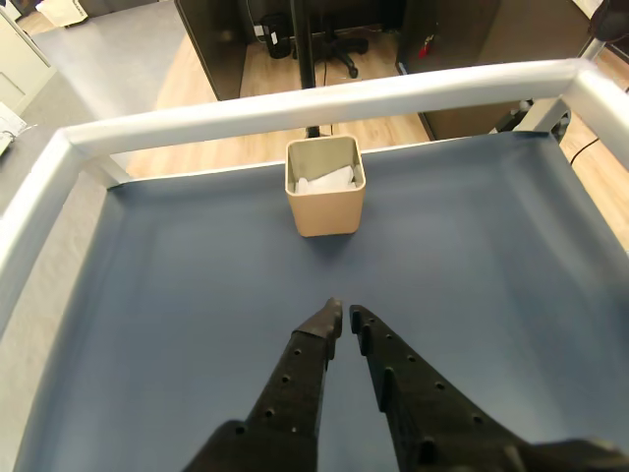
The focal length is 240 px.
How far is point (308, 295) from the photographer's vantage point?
279 mm

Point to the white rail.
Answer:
(315, 104)

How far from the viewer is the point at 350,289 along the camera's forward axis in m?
0.277

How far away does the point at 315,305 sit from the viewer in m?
0.273

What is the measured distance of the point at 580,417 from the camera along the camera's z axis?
0.209m

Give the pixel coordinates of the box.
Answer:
(325, 187)
